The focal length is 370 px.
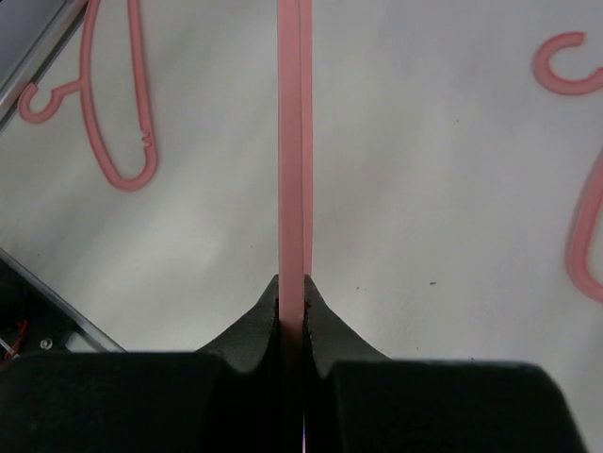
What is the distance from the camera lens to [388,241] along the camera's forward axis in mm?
403

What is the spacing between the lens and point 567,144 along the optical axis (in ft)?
1.272

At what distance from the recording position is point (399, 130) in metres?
0.434

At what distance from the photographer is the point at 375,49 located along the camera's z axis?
18.53 inches

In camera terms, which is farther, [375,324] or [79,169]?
[79,169]

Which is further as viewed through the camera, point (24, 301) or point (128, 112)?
point (128, 112)

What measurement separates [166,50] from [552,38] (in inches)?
20.17

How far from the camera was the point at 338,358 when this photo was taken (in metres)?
0.072

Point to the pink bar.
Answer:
(293, 142)

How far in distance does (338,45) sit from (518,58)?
0.217 meters

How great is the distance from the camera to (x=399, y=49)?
18.22 inches

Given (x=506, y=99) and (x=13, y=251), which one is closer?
(x=506, y=99)

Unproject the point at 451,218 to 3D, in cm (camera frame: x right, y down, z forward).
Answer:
(16.1, -1.2, 39.4)

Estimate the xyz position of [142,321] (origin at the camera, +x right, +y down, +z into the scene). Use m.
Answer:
(-0.192, 0.110, 0.443)

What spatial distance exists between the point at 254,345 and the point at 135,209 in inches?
18.16

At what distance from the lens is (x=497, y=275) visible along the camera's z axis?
14.57 inches

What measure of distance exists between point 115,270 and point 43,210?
0.161m

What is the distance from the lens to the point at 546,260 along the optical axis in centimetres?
36.3
